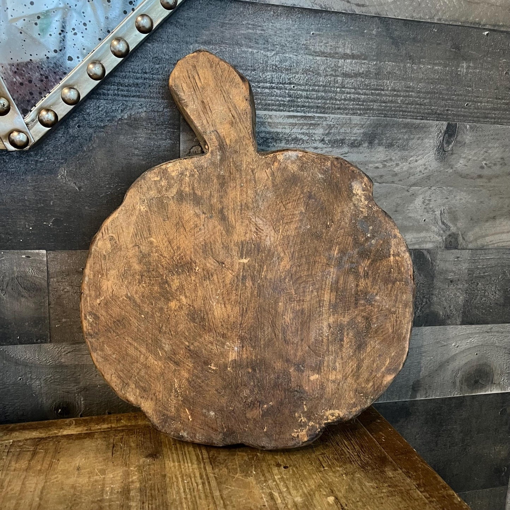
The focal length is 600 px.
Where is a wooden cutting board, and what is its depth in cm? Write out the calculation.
Location: (247, 283)
Endpoints: (185, 57), (289, 445)
Apparent span = sqrt((289 - 185)^2 + (445 - 57)^2) = 402 px
Real span ≈ 49.0 cm
Distance from the camera = focal length * real span / apparent span = 600 * 49.0 / 402 = 73.1 cm
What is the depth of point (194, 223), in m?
0.72
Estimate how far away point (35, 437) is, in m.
0.76
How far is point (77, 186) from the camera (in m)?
0.79
